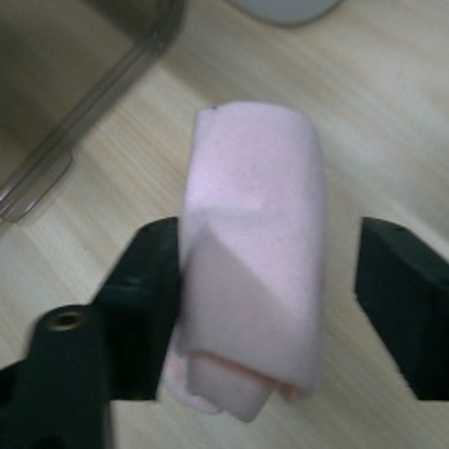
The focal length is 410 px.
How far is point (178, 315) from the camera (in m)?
0.093
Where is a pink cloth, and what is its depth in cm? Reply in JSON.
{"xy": [246, 350], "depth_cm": 9.1}
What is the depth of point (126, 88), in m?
0.191
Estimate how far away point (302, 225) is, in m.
0.102
